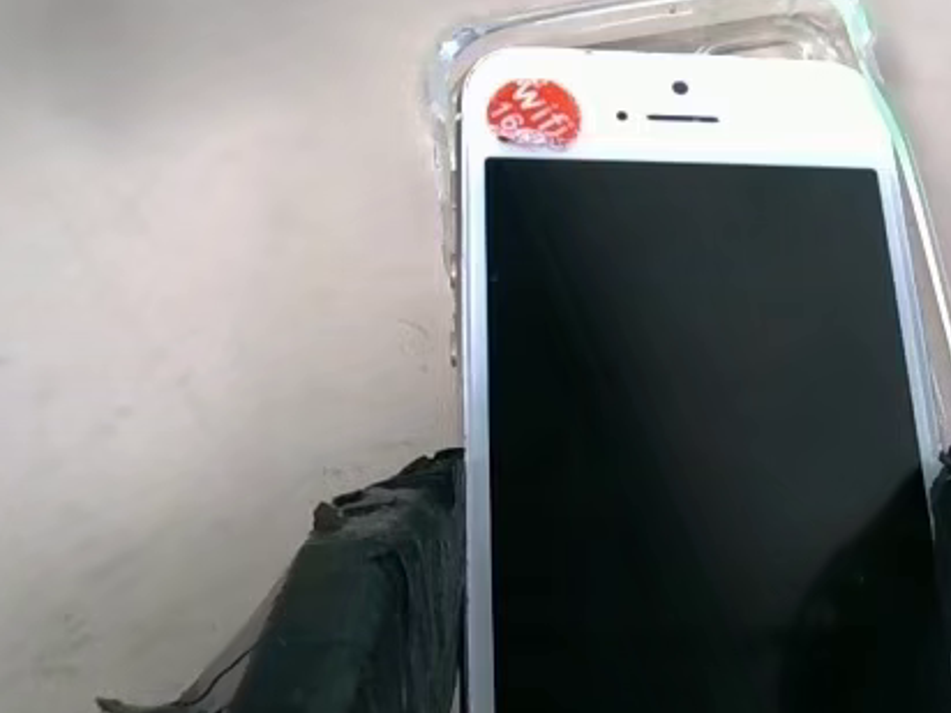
**Depth estimate for the red sticker, please.**
112 mm

**Width of the red sticker please.**
11 mm

